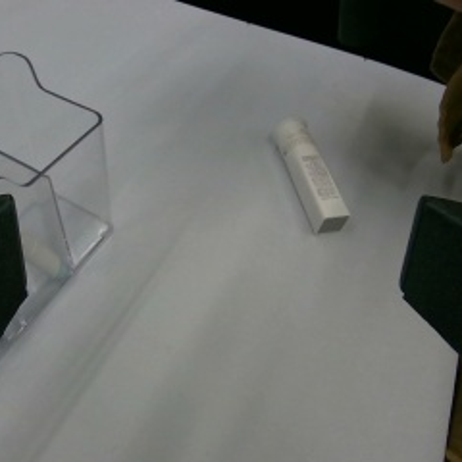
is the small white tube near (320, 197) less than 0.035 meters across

Yes

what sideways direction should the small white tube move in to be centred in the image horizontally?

left

